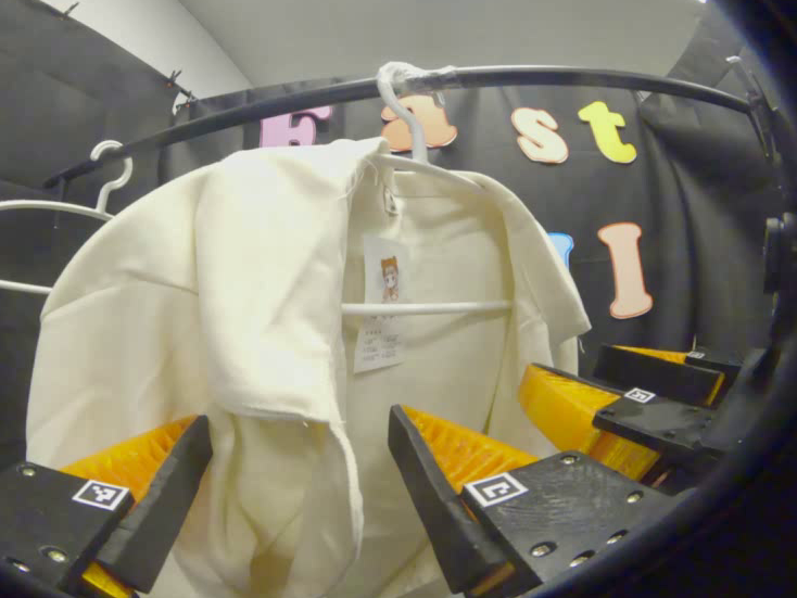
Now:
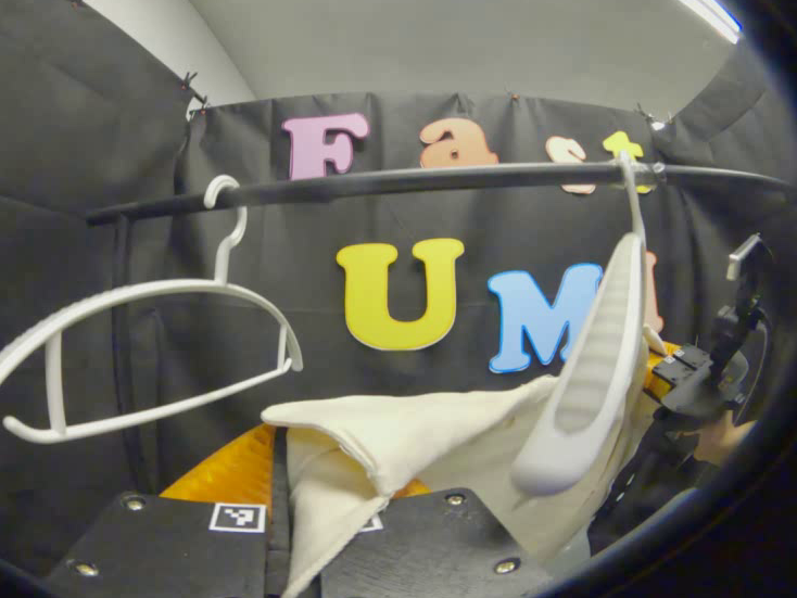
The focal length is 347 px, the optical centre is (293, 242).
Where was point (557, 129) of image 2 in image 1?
[527, 102]
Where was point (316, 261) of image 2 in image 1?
hidden
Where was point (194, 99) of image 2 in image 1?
[181, 94]
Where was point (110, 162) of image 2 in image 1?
hidden
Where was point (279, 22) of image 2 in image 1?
[267, 16]
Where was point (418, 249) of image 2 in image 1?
hidden
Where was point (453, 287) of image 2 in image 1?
hidden
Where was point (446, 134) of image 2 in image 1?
[407, 110]
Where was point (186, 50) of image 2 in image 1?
[180, 53]
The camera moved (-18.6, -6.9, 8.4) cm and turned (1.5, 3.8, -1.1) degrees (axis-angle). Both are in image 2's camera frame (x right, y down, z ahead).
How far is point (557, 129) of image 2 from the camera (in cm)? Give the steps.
In image 1: (527, 102)
Lens distortion: too large to triangulate
Estimated depth ≈ 94.6 cm
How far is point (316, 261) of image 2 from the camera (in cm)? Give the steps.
In image 1: hidden, so can't triangulate
Estimated depth ≈ 97.5 cm
